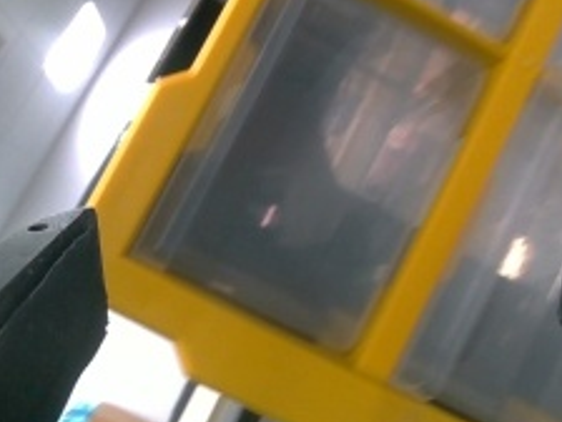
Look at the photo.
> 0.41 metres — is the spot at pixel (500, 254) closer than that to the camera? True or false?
True.
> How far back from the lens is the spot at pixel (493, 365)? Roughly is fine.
0.2 metres.
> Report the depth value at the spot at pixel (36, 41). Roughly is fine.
3.2 metres.
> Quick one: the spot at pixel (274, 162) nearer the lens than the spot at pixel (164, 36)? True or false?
True.
